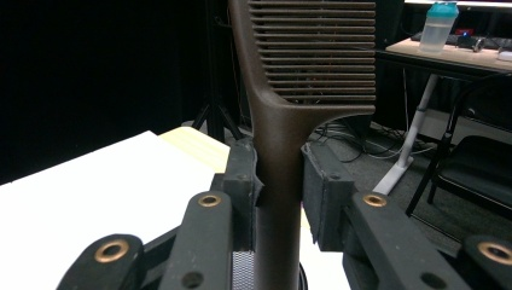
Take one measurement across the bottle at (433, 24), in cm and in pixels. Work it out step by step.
True span ~ 8.4 cm
Opposite edges: (425, 20), (449, 31)
Span in the image = sqrt((449 - 425)**2 + (31 - 20)**2) = 26 px
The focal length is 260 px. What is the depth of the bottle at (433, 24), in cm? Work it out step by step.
Distance = focal length * true span / span in the image = 260 * 8.4 / 26 = 84.0 cm
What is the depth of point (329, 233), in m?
0.07
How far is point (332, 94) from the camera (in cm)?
8.2
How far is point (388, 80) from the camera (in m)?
1.59
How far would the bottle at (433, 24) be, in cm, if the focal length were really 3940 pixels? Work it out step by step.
Distance = focal length * true span / span in the image = 3940 * 8.4 / 26 = 1272.9 cm
